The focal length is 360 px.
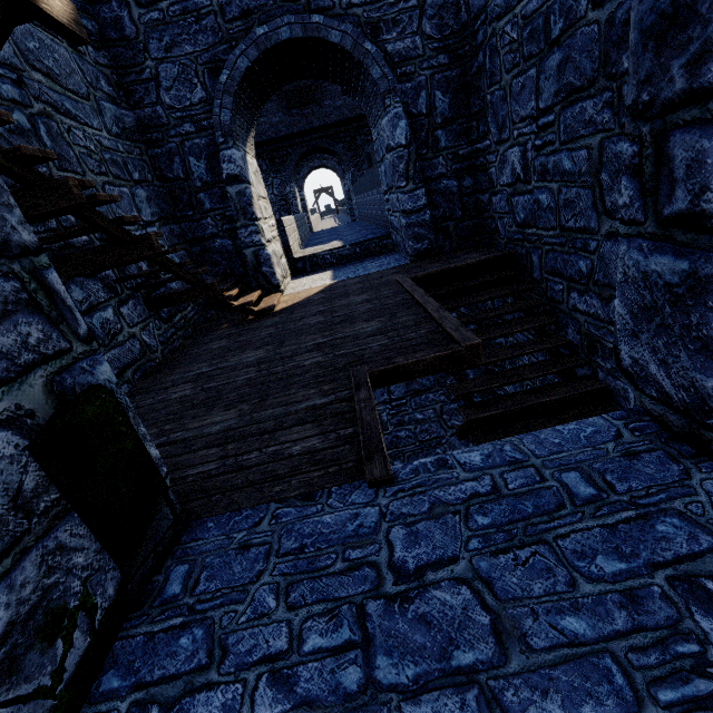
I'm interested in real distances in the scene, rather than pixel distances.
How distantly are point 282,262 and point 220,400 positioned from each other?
18.4 feet

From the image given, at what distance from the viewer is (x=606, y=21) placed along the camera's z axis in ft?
11.3

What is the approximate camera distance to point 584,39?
3.76 metres

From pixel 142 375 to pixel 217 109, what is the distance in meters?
4.85

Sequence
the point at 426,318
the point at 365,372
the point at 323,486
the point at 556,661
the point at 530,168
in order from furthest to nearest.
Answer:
the point at 530,168 > the point at 426,318 > the point at 365,372 > the point at 323,486 > the point at 556,661

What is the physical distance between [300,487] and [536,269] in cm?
538

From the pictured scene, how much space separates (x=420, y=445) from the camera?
9500mm

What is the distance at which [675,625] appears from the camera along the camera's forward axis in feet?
3.78

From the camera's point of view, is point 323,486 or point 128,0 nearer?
point 323,486

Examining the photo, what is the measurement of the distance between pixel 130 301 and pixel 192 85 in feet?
13.6

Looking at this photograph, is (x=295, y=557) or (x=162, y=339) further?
(x=162, y=339)

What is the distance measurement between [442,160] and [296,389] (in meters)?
5.90

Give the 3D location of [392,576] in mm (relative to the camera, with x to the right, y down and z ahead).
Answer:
(155, 941, 1525)

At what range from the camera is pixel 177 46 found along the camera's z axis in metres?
5.96

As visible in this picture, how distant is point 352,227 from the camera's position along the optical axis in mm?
14812

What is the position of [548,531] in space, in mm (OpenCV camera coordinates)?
(831, 758, 1541)

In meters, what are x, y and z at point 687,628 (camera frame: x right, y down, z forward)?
(1.06, 0.87, 1.14)

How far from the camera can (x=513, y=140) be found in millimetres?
5551

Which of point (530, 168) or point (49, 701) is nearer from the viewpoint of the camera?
point (49, 701)

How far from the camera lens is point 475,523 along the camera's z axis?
167 cm

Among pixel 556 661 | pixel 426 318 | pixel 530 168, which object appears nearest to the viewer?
pixel 556 661

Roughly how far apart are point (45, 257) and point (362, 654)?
7.22 feet

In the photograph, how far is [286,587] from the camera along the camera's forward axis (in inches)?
62.7
